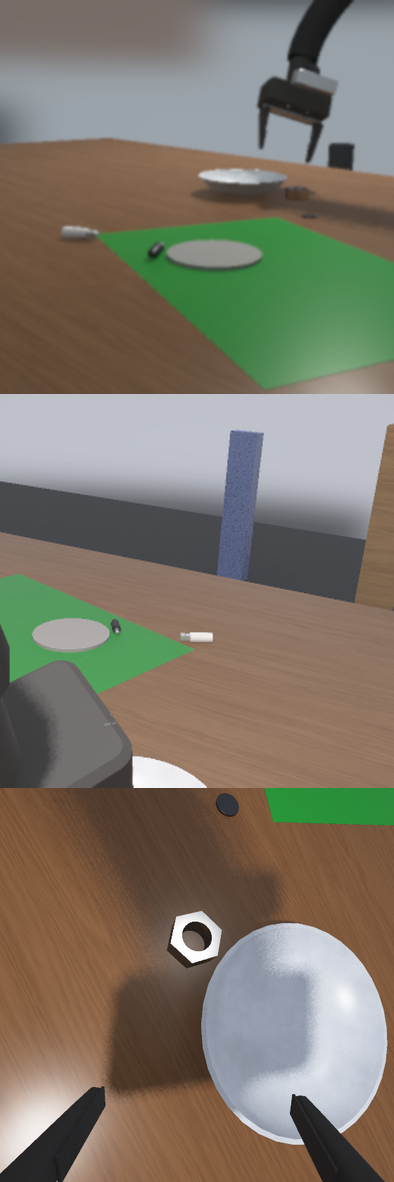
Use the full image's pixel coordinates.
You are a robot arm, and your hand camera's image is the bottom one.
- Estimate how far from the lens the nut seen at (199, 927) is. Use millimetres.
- Maybe 167 mm.
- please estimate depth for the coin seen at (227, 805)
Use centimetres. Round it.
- Looks like 20 cm.
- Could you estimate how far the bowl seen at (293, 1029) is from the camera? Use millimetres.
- 182 mm or so.
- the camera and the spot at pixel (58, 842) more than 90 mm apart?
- yes
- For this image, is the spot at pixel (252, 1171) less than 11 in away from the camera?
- yes
